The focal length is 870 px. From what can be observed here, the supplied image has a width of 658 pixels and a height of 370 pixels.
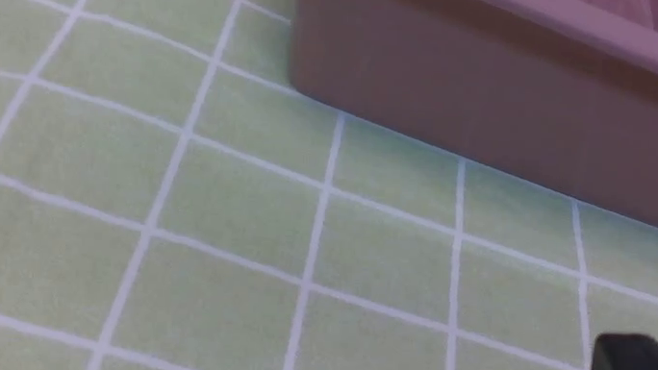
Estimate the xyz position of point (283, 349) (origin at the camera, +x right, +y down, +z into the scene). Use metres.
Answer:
(-0.012, 0.045, 0.239)

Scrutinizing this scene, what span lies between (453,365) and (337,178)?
7.3cm

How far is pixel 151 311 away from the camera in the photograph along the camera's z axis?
0.234 meters

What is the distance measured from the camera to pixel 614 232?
318 mm

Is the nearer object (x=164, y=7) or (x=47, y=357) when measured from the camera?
(x=47, y=357)

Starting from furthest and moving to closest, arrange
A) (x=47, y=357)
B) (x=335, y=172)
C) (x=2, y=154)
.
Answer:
(x=335, y=172) → (x=2, y=154) → (x=47, y=357)

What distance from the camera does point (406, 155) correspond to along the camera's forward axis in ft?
1.004

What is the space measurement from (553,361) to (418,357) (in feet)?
0.155

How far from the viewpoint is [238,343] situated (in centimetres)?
23.6

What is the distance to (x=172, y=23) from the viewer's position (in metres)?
0.308

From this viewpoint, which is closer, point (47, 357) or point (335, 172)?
point (47, 357)

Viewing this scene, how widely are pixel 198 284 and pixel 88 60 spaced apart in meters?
0.089

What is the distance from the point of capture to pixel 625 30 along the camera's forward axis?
245mm

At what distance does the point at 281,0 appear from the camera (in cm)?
33.8

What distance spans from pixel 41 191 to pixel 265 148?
0.071 metres

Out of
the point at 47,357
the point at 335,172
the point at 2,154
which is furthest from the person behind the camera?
the point at 335,172

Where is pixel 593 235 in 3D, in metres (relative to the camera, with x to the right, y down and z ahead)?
(0.097, 0.019, 0.313)

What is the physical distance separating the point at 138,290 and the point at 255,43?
115 mm

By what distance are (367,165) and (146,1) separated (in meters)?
0.098

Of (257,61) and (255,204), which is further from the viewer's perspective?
(257,61)

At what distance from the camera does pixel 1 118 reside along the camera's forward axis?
0.847 ft

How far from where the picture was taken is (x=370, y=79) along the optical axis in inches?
11.63

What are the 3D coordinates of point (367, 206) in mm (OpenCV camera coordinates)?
(13, 7, 284)
